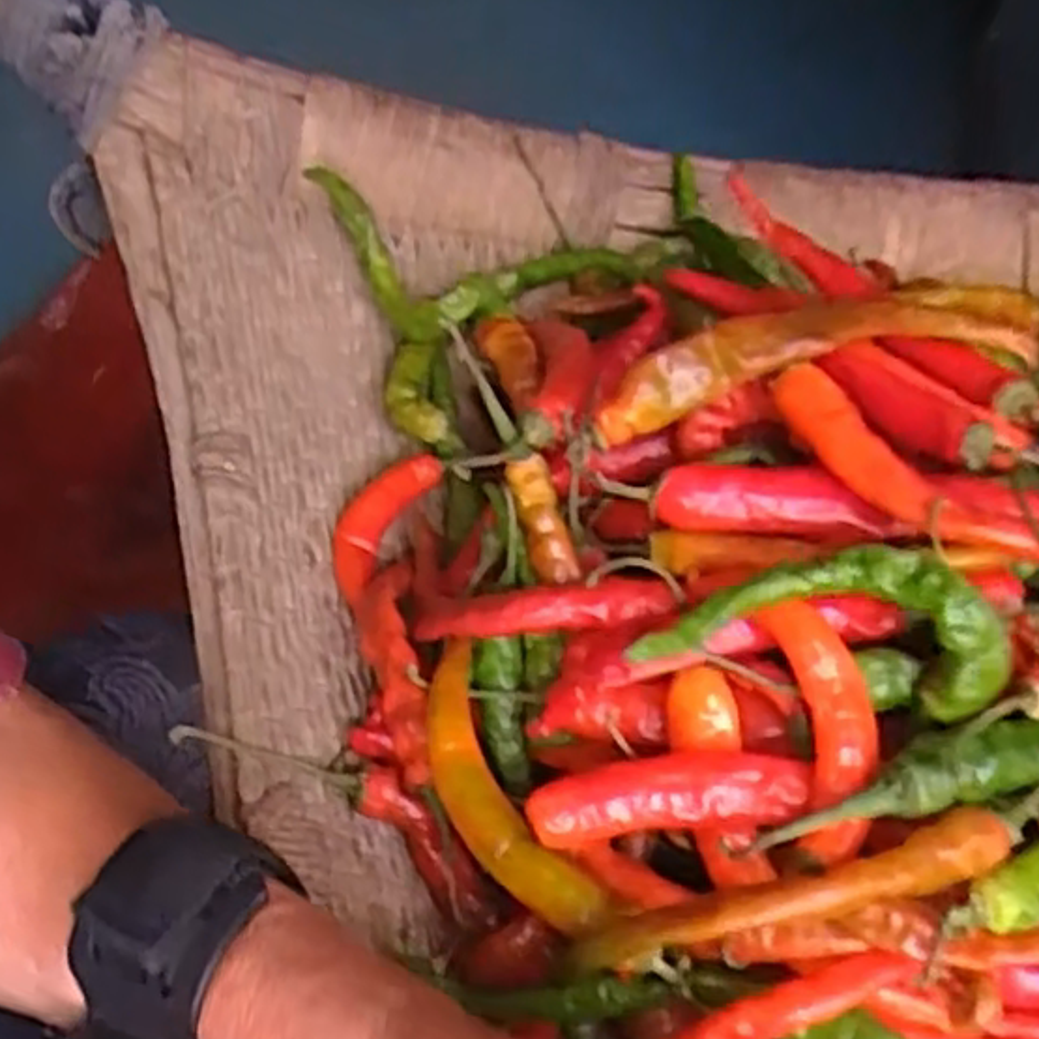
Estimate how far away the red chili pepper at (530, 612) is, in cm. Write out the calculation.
Endpoints: (415, 626), (672, 594)
True span: about 6.6 cm
Apparent span = sqrt((672 - 415)^2 + (626 - 594)^2) = 259 px
Focal length: about 1190 px
Depth = focal length * true span / apparent span = 1190 * 6.6 / 259 = 30.3 cm
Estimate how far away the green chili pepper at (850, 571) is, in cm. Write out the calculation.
Endpoints: (645, 636), (993, 704)
True span: about 7.8 cm
Apparent span = sqrt((993 - 645)^2 + (704 - 636)^2) = 355 px
Depth = focal length * true span / apparent span = 1190 * 7.8 / 355 = 26.1 cm
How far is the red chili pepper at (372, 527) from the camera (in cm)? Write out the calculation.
Endpoints: (437, 457), (341, 596)
True span: about 5.4 cm
Apparent span = sqrt((437 - 341)^2 + (596 - 457)^2) = 169 px
Depth = focal length * true span / apparent span = 1190 * 5.4 / 169 = 38.0 cm
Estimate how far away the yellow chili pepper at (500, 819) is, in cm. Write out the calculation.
Endpoints: (442, 652), (596, 929)
True span: about 7.9 cm
Apparent span = sqrt((596 - 442)^2 + (929 - 652)^2) = 317 px
Depth = focal length * true span / apparent span = 1190 * 7.9 / 317 = 29.7 cm
